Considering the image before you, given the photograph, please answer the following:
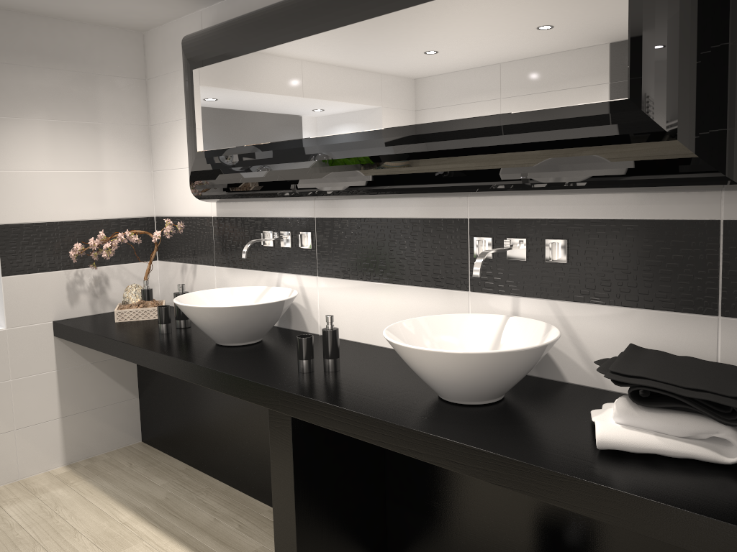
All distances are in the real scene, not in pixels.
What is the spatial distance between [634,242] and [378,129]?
3.13 ft

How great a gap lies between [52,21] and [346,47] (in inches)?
81.4

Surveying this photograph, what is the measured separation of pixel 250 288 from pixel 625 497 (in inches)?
85.4

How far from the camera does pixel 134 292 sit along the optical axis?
3.63 metres

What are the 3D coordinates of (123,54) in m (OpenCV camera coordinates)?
(-1.46, -1.20, 3.81)

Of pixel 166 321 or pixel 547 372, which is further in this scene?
pixel 166 321

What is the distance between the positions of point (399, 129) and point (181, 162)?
1.91 m

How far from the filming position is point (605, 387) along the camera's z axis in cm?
208

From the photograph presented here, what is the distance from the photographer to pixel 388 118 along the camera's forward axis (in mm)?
2270

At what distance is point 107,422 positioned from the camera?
3.84 m

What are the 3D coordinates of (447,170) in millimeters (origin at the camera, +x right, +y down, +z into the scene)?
(268, -287, 2168)

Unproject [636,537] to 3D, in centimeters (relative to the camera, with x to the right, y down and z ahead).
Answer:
(78, 82, 186)

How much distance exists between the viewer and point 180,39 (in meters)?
3.62

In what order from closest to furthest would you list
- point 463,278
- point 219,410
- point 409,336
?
point 409,336 → point 463,278 → point 219,410

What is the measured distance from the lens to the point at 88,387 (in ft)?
12.3

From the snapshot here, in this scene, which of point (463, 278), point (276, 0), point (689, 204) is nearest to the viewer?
point (689, 204)

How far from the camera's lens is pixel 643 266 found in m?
1.96

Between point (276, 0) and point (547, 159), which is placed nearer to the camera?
point (547, 159)

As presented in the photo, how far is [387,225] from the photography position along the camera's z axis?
2668 mm

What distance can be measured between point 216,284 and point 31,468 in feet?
4.71

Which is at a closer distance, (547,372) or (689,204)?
(689,204)

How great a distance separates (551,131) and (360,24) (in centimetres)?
87

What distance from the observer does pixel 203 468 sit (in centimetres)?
352
